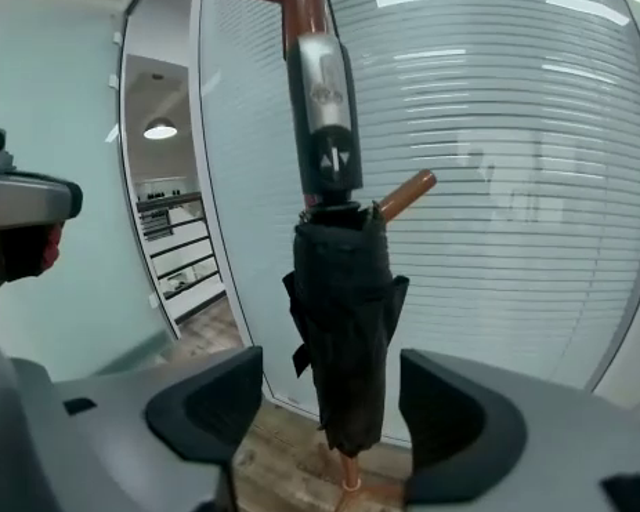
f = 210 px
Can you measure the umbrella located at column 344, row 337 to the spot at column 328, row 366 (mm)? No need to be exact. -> 18
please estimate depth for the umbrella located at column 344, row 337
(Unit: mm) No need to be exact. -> 92
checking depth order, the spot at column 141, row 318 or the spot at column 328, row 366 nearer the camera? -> spot at column 328, row 366
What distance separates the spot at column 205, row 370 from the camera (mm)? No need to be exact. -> 64
